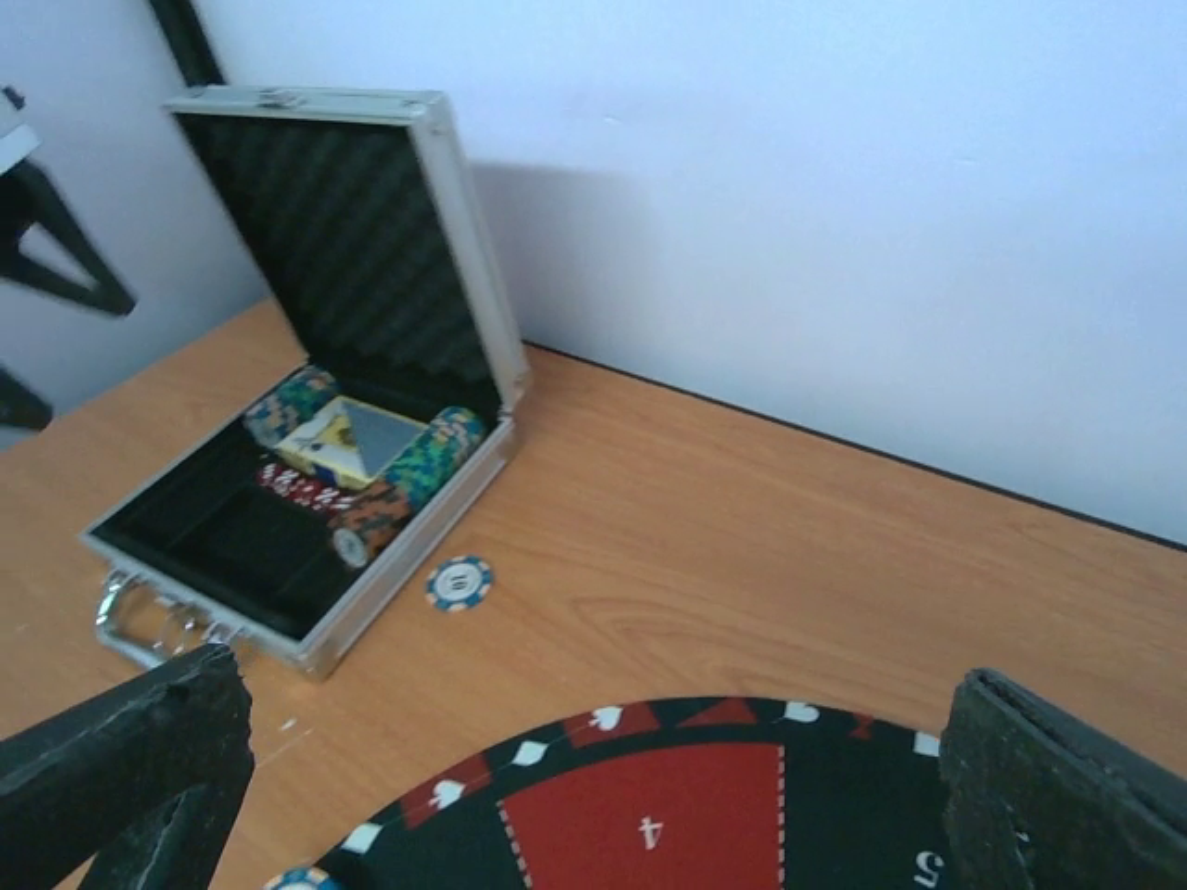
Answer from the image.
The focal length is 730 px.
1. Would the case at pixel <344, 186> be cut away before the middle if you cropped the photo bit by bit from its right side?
no
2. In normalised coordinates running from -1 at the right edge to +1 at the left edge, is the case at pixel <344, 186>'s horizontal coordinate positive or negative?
positive
